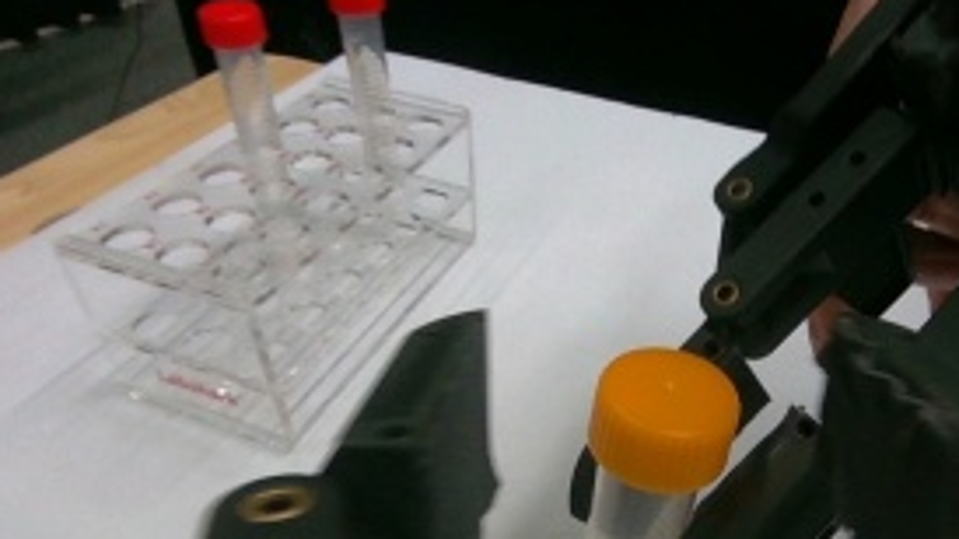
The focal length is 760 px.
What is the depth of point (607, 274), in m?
0.378
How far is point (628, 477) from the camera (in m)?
0.107
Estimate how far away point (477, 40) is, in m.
1.187
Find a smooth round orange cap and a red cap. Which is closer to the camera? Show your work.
Smooth round orange cap: pixel (663, 428), depth ≈ 10.3 cm
Red cap: pixel (229, 15), depth ≈ 27.2 cm
Compare the depths: 10.3 < 27.2
Closer: smooth round orange cap
